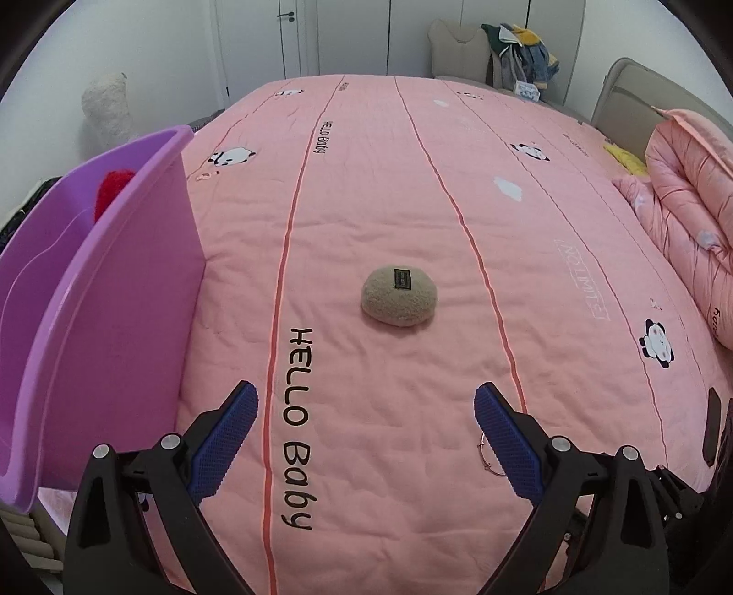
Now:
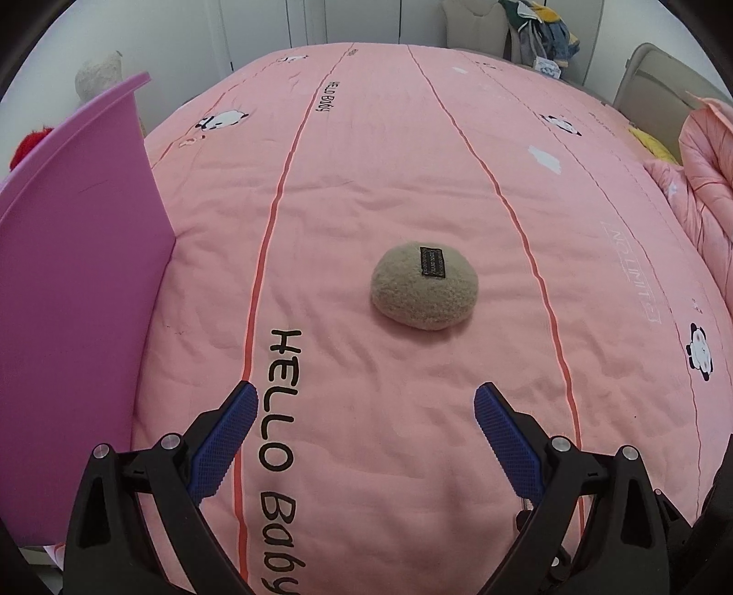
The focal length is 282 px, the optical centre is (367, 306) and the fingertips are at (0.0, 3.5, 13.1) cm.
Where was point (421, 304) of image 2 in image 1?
[395, 307]
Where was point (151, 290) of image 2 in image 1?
[189, 301]
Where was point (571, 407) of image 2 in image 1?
[516, 381]
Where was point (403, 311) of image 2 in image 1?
[383, 312]
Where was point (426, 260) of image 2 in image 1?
[398, 278]
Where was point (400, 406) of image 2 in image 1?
[384, 378]
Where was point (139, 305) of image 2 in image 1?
[180, 312]
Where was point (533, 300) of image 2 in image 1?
[483, 305]
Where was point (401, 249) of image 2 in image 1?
[381, 270]
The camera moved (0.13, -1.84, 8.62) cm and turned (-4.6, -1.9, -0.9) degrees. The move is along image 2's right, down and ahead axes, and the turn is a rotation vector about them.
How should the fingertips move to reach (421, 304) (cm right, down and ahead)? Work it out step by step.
Same point in image 1: (395, 307)
Lens distortion: small
Without the rotation = (395, 307) rotated by (4.6, 1.9, 0.9) degrees = (405, 285)
Shift in y = 285 - 304 = -19 px
Pixels from centre = 285 - 306 = -21 px
Depth = (focal length * move down - pixels from centre * move ahead) / shift = (282 * (-1.84) - (-21) * 8.62) / (-19) = (-518.88 - (-181.02)) / (-19) = -337.86 / (-19) = 17.8 cm
Right of the camera = (x - centre x) * depth / focal length = (421 - 367) * 17.8 / 282 = 3.4 cm
Down from the camera = (y - centre y) * depth / focal length = (304 - 306) * 17.8 / 282 = -0.1 cm
From the fingertips = (right, down, depth) - fingertips = (3.4, -0.1, 17.8) - (0.0, 3.5, 13.1) = (3.4, -3.6, 4.7) cm
Between the fingers? no
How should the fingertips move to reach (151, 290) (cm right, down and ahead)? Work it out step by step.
Same point in image 1: (189, 301)
Lens distortion: too large to triangulate
Estimated depth ~ 19.7 cm
Right of the camera ~ -19.3 cm
Down from the camera ~ -1.4 cm
From the fingertips = (right, down, depth) - fingertips = (-19.3, -1.4, 19.7) - (0.0, 3.5, 13.1) = (-19.3, -4.9, 6.6) cm
Between the fingers? no
